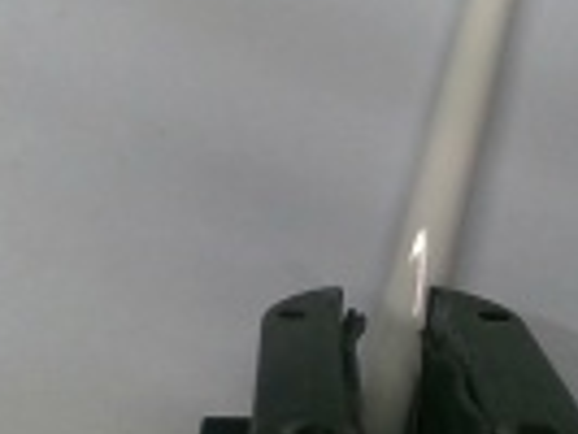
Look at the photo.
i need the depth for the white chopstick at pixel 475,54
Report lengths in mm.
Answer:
126 millimeters.
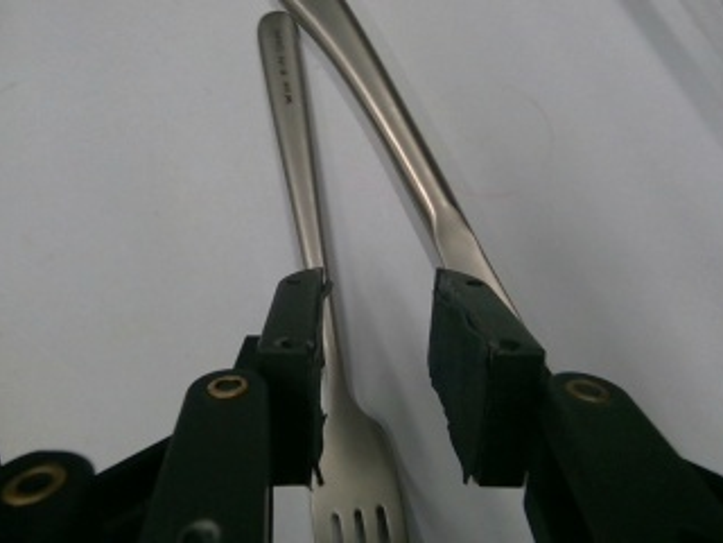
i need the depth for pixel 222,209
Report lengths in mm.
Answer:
148 millimeters.
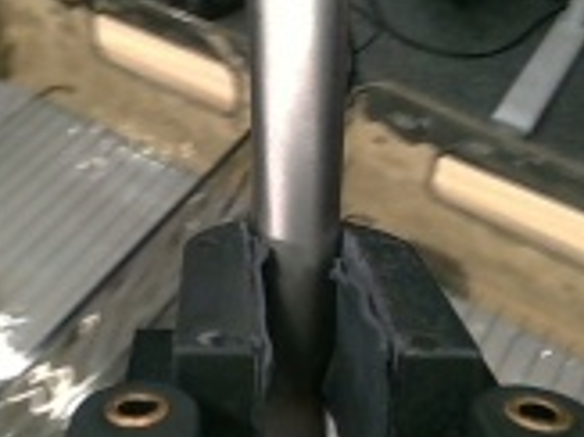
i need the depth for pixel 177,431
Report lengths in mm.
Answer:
65 millimeters.
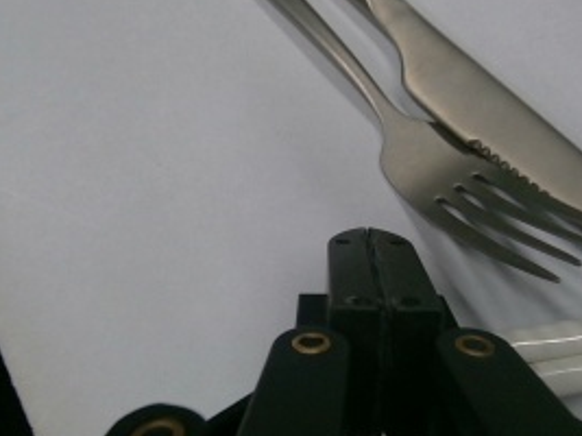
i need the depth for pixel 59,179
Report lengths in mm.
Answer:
141 millimeters.
